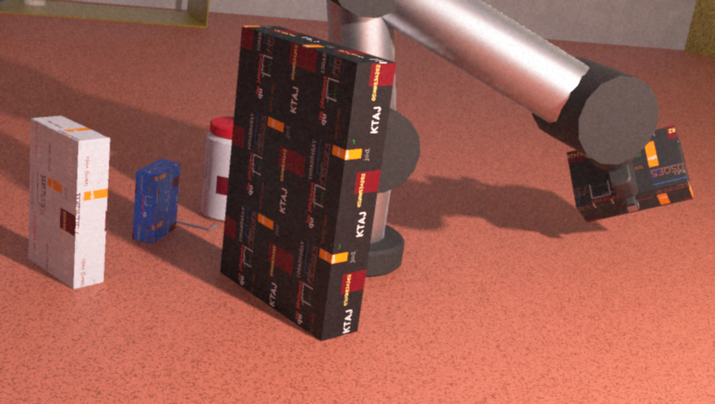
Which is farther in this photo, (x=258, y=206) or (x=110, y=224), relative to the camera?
(x=110, y=224)

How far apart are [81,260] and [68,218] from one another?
4.8 centimetres

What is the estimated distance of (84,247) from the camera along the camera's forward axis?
97.4 centimetres

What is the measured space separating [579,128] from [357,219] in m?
0.278

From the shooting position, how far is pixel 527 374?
93.1cm

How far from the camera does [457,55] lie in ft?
3.393

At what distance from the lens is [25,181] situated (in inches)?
50.80

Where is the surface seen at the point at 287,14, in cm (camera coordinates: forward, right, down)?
(338.1, -26.0, -70.2)

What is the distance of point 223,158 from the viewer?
120.2 cm

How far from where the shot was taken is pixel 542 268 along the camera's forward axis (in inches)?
48.38

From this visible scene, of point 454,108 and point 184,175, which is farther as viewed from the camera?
point 454,108

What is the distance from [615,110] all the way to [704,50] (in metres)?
3.307

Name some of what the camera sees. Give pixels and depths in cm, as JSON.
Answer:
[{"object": "box", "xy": [68, 199], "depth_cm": 95.9}]

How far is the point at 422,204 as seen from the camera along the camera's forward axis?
143.0cm

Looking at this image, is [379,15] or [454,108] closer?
[379,15]

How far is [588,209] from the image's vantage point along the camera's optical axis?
1262mm

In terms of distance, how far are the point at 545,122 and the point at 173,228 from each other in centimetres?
49.4

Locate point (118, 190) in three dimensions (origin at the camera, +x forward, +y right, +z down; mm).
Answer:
(1304, -345, -16)
